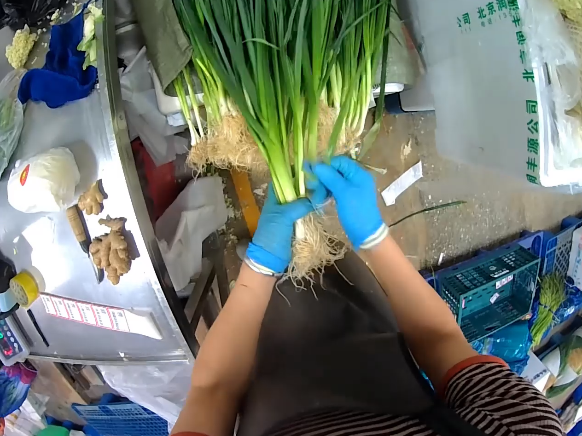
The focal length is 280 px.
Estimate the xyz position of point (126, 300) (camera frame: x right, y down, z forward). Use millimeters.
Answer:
(-377, 184, 549)

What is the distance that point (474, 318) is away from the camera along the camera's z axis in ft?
4.53

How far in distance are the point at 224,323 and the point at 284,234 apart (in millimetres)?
151

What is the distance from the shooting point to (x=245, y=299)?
37.8 cm

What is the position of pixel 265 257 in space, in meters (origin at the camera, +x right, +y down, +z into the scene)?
(-0.035, 0.055, 0.392)

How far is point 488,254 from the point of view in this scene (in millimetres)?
1362

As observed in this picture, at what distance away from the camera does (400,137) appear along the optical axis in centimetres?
127.1

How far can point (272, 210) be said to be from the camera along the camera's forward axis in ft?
1.33

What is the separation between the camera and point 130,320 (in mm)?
557

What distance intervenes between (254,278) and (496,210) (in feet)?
5.47

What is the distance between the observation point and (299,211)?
40.1 centimetres

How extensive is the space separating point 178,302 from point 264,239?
32.3cm

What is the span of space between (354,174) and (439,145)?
1.411 feet

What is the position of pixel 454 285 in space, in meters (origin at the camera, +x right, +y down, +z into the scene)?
(0.823, 0.335, 1.225)

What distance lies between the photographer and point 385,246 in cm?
38.3

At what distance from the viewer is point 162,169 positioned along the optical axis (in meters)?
1.03
